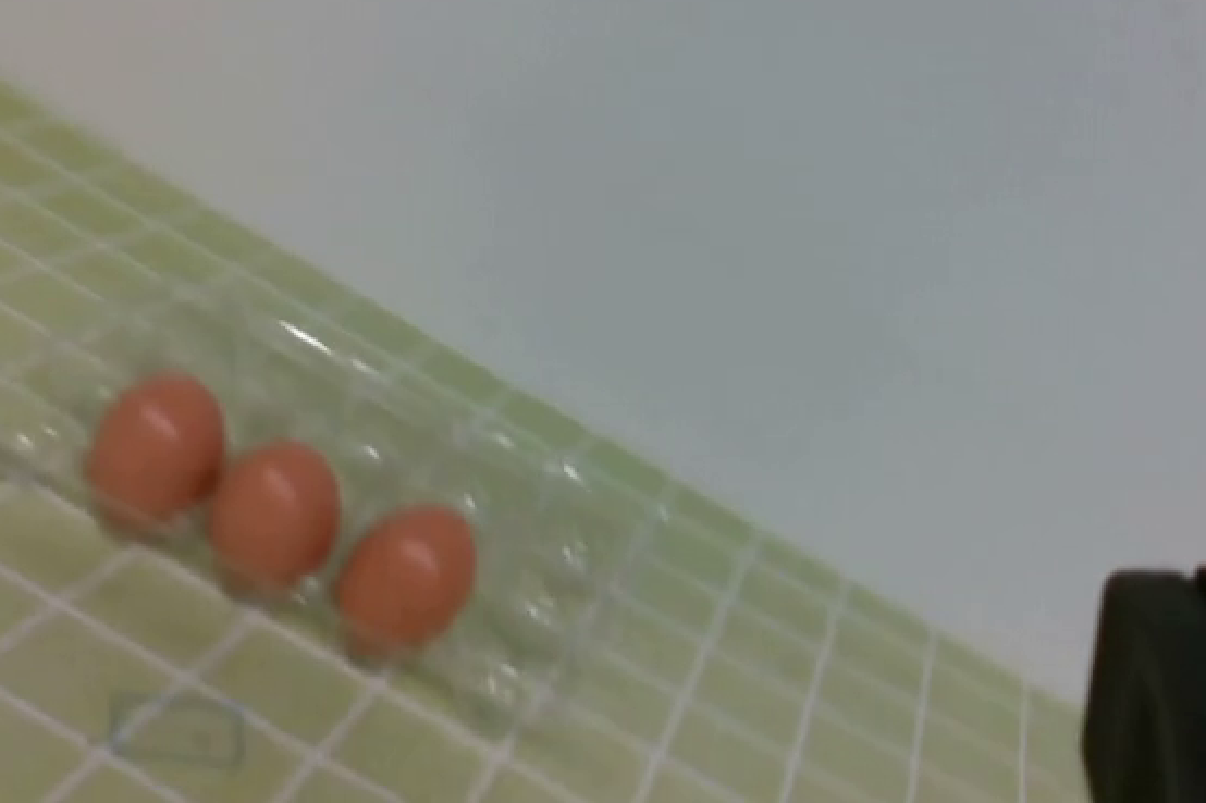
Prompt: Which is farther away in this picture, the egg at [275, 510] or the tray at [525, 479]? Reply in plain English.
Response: For the egg at [275, 510] versus the tray at [525, 479], the deeper object is the tray.

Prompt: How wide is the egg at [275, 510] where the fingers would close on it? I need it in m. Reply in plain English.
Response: The physical width of the egg at [275, 510] comes out to 0.045 meters.

